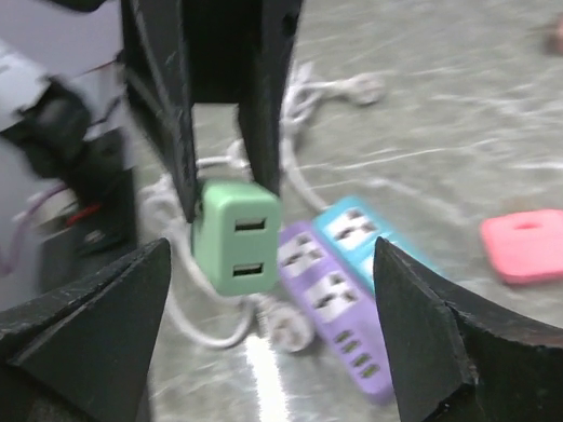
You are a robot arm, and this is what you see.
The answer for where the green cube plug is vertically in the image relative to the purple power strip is up.
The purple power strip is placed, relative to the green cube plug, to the right in this shot.
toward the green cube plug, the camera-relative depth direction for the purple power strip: closer
